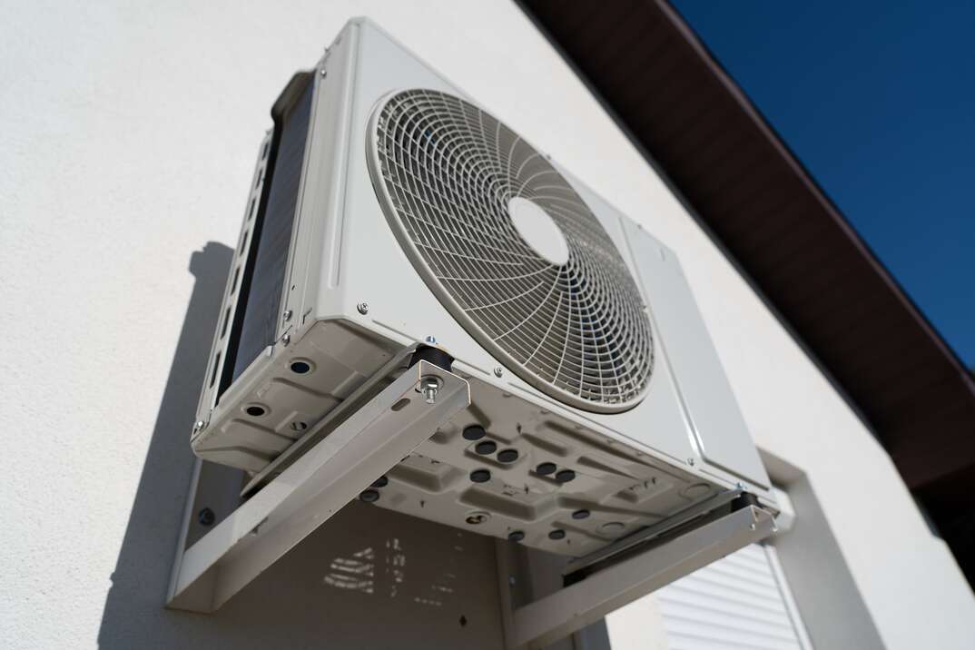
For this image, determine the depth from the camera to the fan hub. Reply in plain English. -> It's 1071 mm away.
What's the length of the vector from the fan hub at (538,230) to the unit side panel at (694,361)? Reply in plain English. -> Around 346 mm, point to point.
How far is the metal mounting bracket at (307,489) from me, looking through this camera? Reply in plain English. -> I'd estimate 883 mm.
